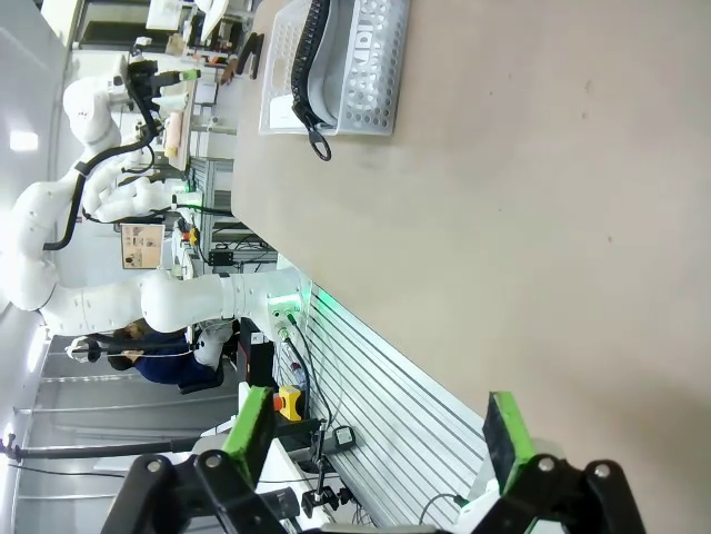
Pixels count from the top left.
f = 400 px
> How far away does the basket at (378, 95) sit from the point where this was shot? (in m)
About 0.385 m
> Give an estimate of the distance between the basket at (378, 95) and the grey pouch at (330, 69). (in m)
About 0.057 m
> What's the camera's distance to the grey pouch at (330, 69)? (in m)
About 0.382 m
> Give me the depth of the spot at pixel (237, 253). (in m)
About 1.708 m
